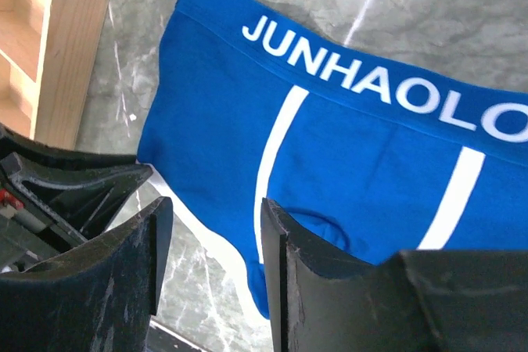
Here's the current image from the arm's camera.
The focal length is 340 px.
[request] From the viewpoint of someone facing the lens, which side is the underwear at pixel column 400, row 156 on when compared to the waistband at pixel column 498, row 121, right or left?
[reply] right
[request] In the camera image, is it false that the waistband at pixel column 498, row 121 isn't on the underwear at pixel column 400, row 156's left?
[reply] no
